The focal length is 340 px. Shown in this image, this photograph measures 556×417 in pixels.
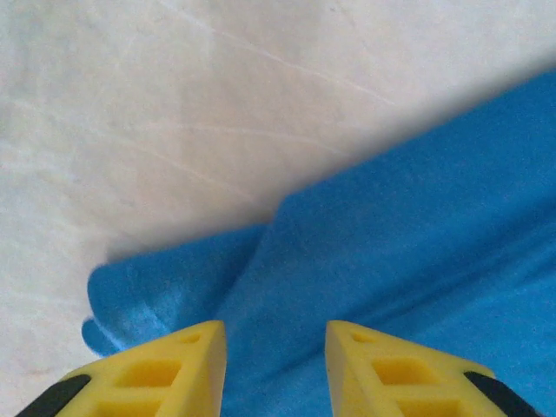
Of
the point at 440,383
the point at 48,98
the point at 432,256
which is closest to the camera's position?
the point at 440,383

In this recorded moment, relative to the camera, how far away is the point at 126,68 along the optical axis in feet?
0.284

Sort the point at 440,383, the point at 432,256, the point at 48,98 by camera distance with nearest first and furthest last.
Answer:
the point at 440,383
the point at 48,98
the point at 432,256

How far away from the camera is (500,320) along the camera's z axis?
0.129 meters

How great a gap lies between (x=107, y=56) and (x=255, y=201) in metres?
0.056

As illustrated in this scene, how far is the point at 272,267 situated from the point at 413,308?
55mm

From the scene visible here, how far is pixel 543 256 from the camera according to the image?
4.39 inches

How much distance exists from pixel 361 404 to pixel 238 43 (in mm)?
83

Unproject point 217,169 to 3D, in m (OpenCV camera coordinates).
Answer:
(-0.016, -0.012, 0.102)

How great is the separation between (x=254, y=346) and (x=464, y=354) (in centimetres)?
8.6

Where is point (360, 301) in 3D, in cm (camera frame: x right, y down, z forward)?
(3.1, 3.2, 12.0)

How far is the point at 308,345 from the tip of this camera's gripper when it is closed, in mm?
41

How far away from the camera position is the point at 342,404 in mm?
75

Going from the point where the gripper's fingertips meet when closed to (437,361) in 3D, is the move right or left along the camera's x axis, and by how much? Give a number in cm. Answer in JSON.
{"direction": "right", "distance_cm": 3.2}

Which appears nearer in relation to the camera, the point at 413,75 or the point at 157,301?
the point at 413,75

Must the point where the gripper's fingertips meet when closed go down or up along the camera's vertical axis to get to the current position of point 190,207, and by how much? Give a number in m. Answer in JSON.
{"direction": "up", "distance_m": 0.036}

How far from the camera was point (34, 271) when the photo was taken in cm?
11.9

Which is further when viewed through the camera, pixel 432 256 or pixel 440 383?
pixel 432 256

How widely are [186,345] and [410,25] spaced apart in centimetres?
9.3

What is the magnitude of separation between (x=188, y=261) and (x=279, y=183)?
0.129ft

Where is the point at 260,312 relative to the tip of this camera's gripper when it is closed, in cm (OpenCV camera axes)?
(-0.5, 0.1, 2.6)

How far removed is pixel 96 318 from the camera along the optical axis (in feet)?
0.388

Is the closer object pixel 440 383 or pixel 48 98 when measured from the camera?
pixel 440 383

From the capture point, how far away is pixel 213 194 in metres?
0.106

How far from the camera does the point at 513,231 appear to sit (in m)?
0.108

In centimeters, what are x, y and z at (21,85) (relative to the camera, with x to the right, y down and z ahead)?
(-6.6, -3.2, 8.8)

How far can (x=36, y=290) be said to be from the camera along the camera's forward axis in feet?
0.406
